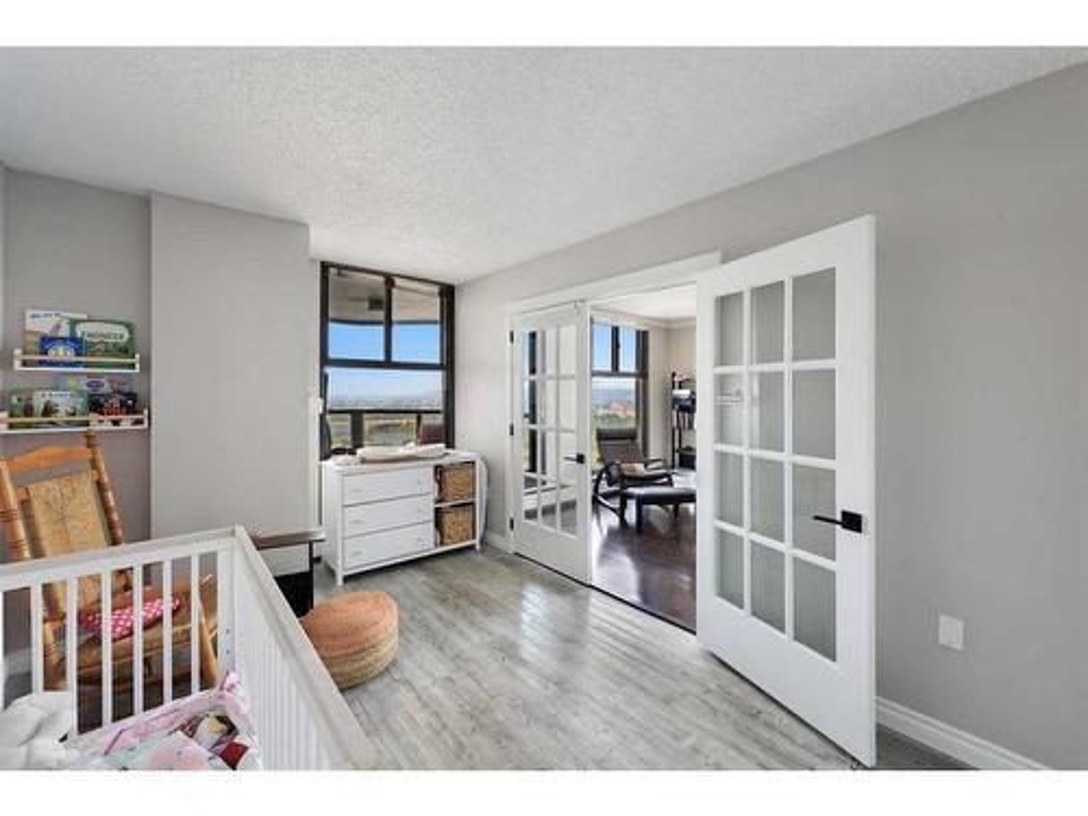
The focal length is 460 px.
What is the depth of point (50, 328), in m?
2.20
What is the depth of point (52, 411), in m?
2.19
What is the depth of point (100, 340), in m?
2.34
